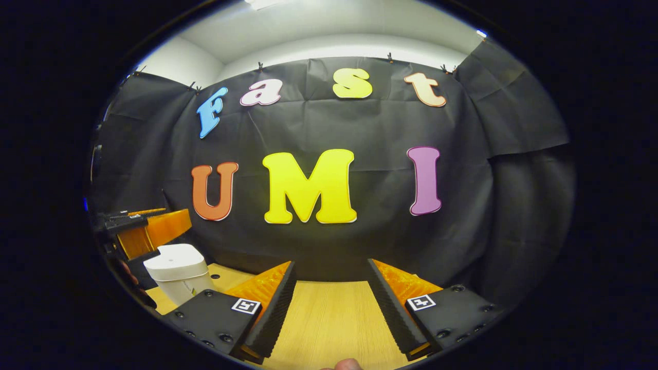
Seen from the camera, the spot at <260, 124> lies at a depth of 624 mm.
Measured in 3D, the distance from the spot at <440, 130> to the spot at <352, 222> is 621 mm.
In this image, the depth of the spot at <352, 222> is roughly 575 mm.
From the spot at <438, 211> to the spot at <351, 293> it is 520 mm.
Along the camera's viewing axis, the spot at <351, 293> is 550 mm out.
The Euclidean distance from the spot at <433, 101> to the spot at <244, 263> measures 1320 mm.
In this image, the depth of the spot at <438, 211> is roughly 561 mm.
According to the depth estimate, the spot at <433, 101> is 620 mm from the camera.
